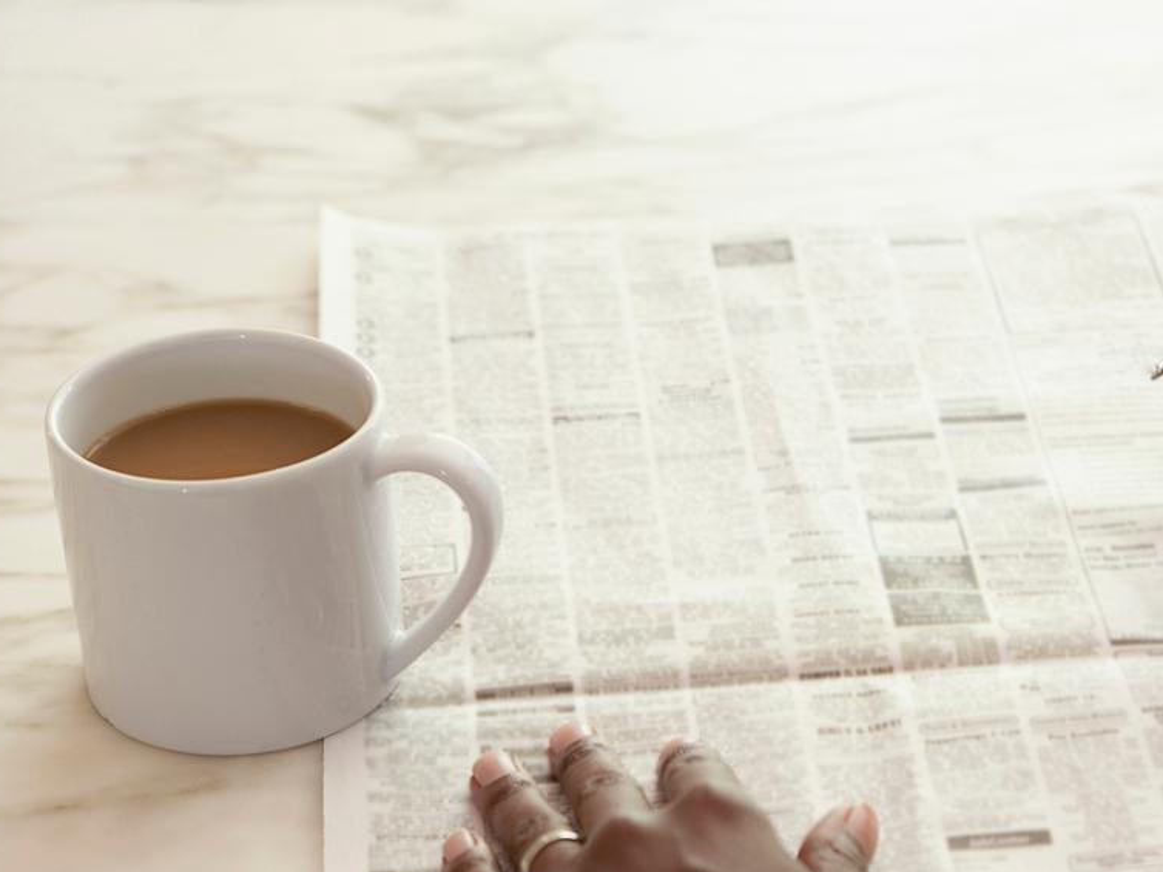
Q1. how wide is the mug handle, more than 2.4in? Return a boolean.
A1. False

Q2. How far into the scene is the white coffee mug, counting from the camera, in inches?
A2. 28.7

